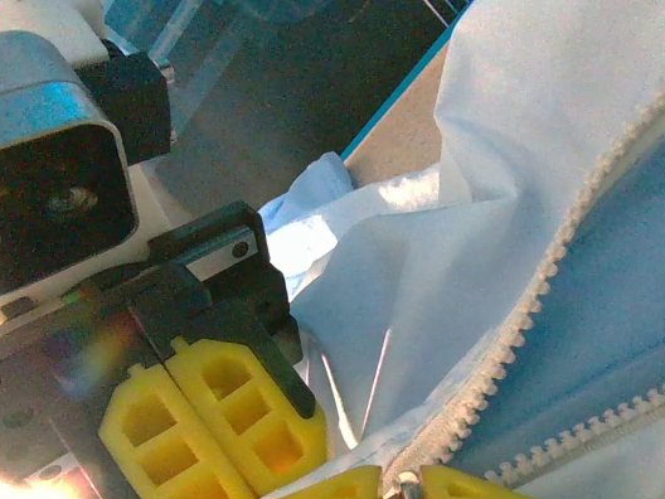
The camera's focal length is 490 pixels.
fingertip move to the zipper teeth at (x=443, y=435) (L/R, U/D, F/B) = 9 mm to the right, 5 mm up and 10 mm forward
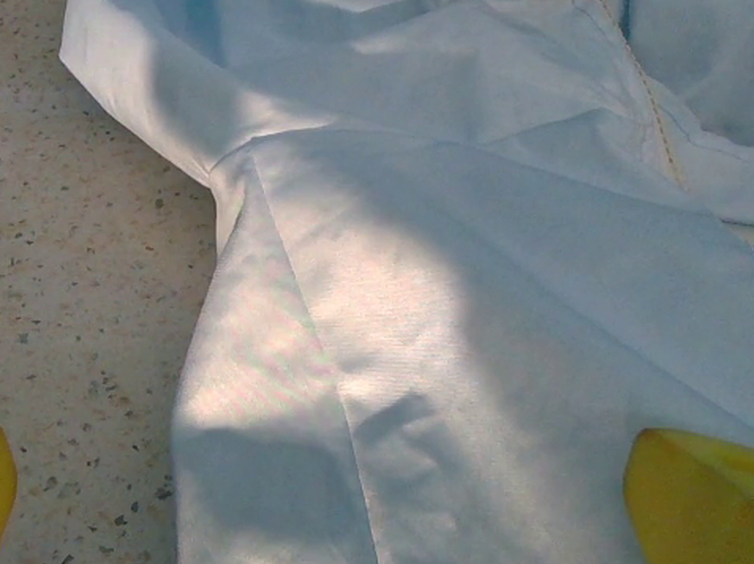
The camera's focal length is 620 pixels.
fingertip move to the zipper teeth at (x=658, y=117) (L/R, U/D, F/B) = 108 mm to the right, 18 mm up and 125 mm forward
